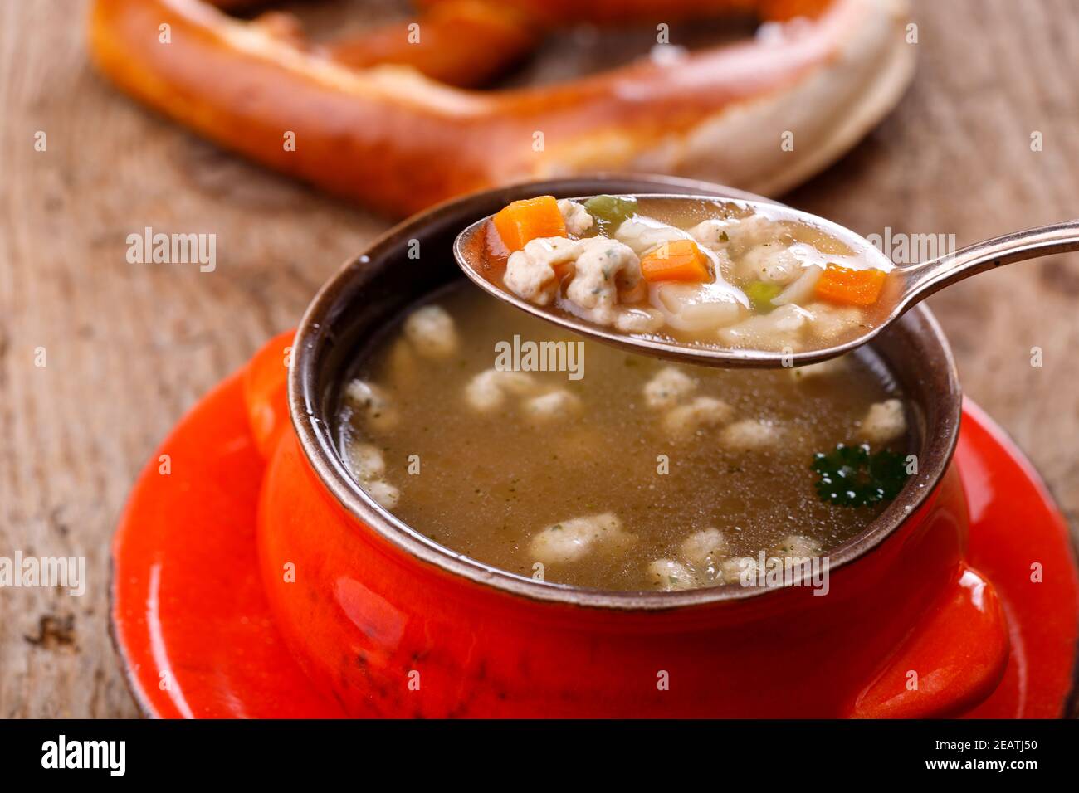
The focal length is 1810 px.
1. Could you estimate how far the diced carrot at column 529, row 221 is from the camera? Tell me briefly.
Approximately 13.2 inches.
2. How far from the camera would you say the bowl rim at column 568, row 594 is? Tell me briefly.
About 11.4 inches.
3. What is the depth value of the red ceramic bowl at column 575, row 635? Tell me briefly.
Around 11.8 inches.
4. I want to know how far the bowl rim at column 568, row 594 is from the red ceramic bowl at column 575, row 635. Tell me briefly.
Somewhere around 0.5 inches.
